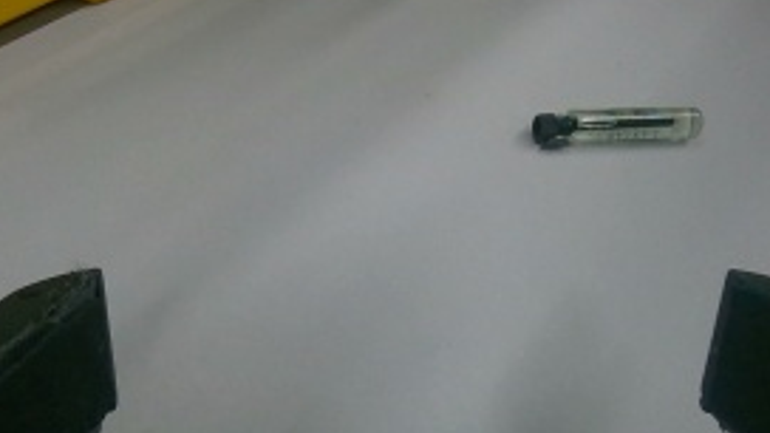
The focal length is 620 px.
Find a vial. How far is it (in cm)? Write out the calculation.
Pixel: (618, 125)
Edge pixels: (533, 131), (700, 123)
Size in the image = sqrt((700 - 533)^2 + (131 - 123)^2) = 167 px
Physical size: about 5.2 cm
Depth = focal length * physical size / size in the image = 620 * 5.2 / 167 = 19.3 cm
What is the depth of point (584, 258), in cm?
16.6
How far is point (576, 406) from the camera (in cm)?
14.1
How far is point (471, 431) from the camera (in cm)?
13.6
